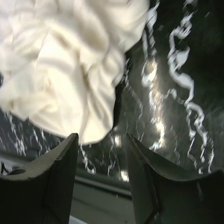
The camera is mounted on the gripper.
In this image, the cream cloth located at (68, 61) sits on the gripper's left.
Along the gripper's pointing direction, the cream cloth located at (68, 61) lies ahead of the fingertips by 129 mm.
